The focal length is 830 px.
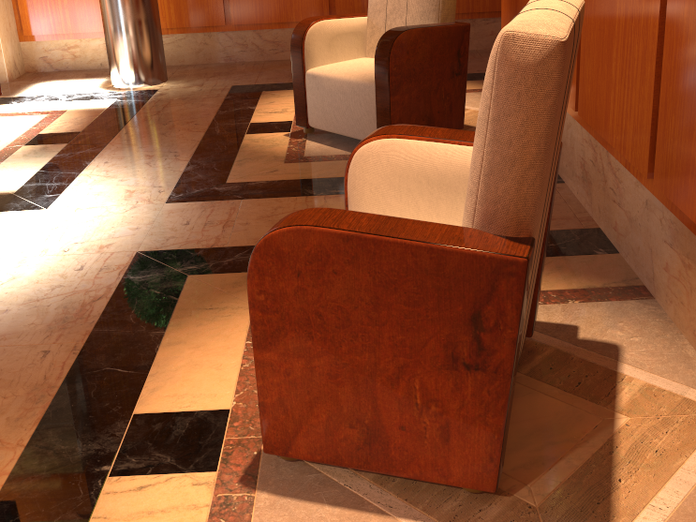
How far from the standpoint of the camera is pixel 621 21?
8.24 ft

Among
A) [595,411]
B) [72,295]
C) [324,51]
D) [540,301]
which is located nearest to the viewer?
[595,411]

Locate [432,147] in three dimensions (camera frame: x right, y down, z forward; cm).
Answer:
(22, -29, 211)

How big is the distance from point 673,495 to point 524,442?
13.0 inches

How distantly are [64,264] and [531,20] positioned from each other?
6.79 ft

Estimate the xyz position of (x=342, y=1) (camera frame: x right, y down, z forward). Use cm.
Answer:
(-4, -197, 617)

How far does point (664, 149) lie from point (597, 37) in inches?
27.3

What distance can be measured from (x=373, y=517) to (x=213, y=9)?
17.0ft

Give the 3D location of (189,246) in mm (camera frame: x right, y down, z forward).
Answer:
(-584, -57, 3075)

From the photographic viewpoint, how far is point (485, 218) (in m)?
1.58

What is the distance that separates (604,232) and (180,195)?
1.77m

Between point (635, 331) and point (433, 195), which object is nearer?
point (433, 195)

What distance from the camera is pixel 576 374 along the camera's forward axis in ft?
7.12

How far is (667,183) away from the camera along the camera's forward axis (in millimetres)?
2244

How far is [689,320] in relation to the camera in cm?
226

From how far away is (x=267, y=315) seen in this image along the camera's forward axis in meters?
1.72

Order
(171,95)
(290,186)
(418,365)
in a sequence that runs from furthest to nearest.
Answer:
1. (171,95)
2. (290,186)
3. (418,365)

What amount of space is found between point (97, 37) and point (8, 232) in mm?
3451

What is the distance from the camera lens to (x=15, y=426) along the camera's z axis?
2.09 m

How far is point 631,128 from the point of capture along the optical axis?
2.50 metres

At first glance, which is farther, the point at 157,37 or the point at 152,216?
the point at 157,37

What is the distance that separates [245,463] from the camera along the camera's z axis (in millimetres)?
1915

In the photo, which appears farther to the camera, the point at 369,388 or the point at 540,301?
the point at 540,301
